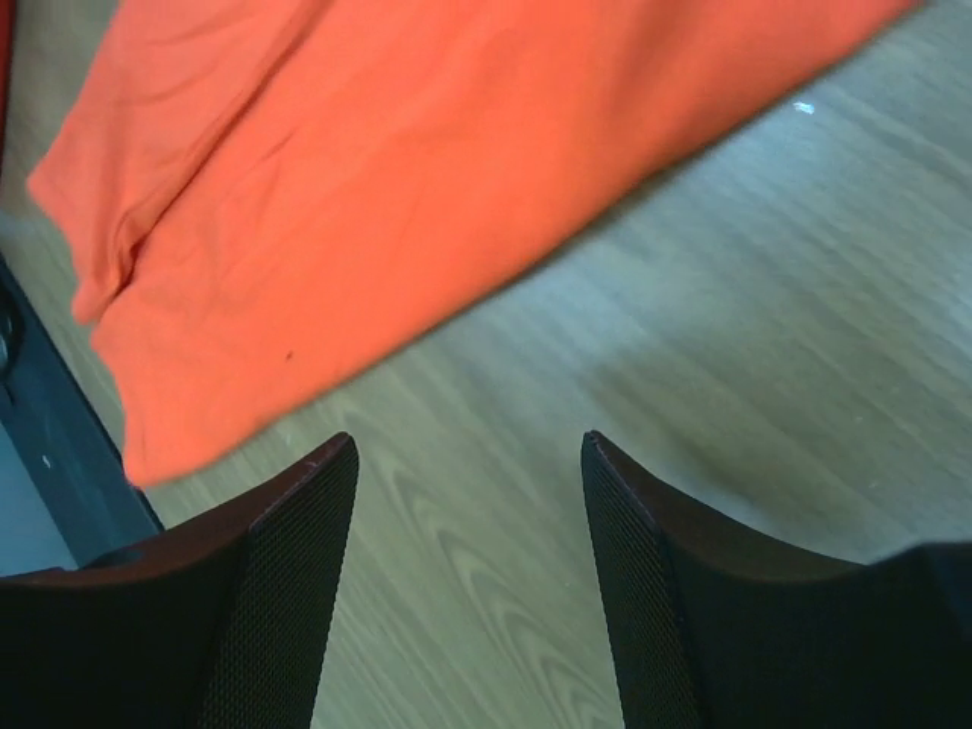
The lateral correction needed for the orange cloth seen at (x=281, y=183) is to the left.
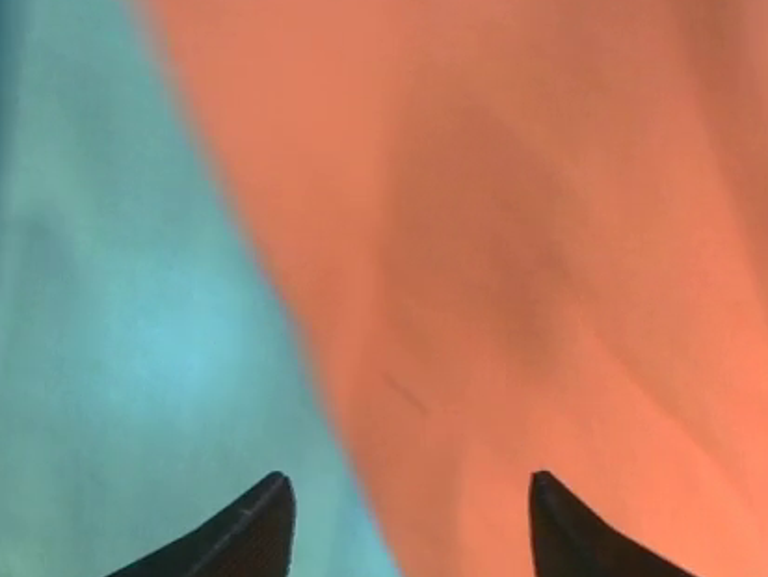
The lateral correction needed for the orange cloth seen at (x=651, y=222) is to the right.
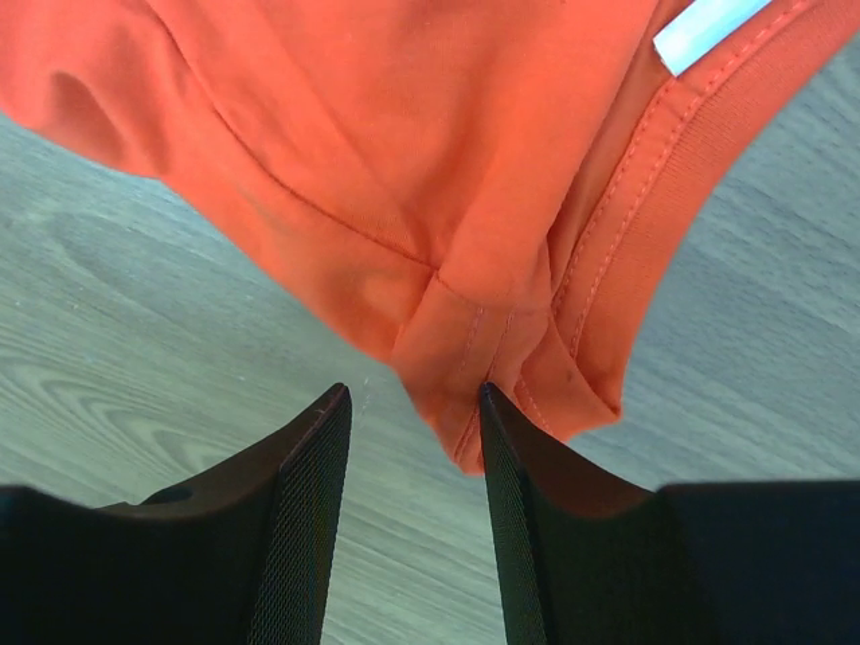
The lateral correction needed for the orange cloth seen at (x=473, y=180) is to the right.
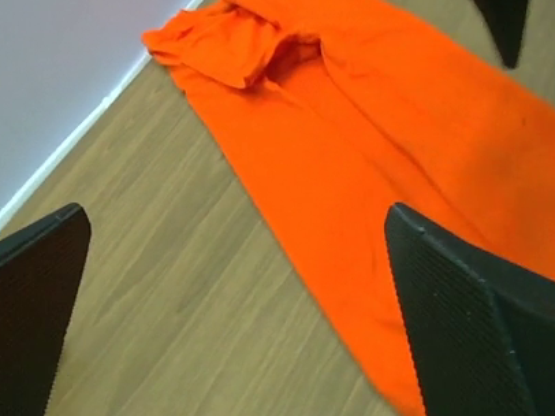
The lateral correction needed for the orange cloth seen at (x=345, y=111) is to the right.
